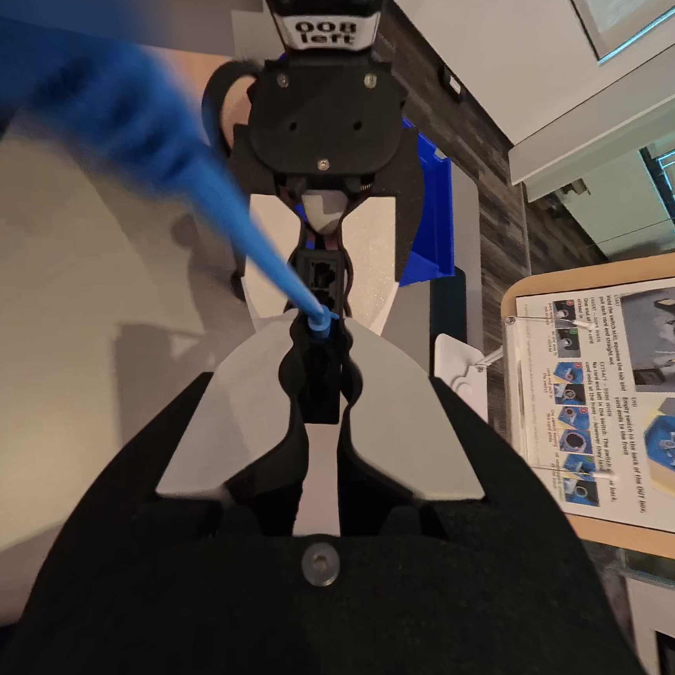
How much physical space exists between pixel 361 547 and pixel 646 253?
19.974ft

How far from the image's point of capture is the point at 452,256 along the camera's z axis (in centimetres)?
47.3

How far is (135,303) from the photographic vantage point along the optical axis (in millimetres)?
296

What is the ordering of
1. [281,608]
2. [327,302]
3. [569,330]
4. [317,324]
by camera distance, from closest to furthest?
[281,608], [317,324], [327,302], [569,330]

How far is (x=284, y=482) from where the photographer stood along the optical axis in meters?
0.068

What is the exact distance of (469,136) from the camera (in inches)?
106.48

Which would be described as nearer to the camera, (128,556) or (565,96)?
(128,556)

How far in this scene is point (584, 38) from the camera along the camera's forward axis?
236.8 cm

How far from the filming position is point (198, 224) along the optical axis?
35.0 centimetres

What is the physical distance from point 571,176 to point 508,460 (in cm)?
390.5

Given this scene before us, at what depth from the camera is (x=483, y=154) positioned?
280.4 cm

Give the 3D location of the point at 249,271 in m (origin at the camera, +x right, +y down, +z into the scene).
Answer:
(-0.045, -0.033, 0.156)

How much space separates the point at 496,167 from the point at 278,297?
3459mm

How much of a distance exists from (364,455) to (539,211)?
13.723 ft

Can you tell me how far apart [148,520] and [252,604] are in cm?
2.6

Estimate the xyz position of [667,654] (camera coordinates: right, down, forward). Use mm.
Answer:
(700, 679, 691)

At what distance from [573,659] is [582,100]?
3881 millimetres

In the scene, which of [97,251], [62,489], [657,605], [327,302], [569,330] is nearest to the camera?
[327,302]

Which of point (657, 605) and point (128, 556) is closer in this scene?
point (128, 556)

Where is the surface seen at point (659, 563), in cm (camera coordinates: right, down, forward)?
(319.2, 226.9, 325.4)

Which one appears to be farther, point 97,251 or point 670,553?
point 670,553

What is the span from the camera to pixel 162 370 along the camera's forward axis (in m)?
0.299

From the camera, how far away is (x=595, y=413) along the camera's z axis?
1.305 ft
